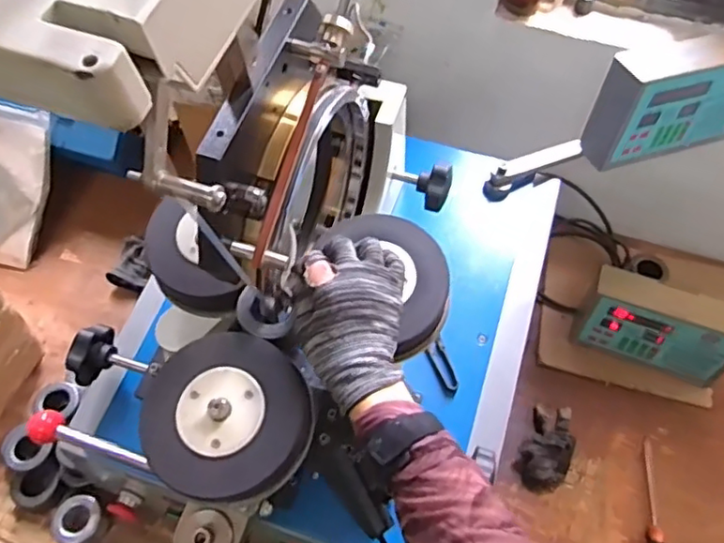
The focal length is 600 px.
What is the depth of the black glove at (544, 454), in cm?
86.9
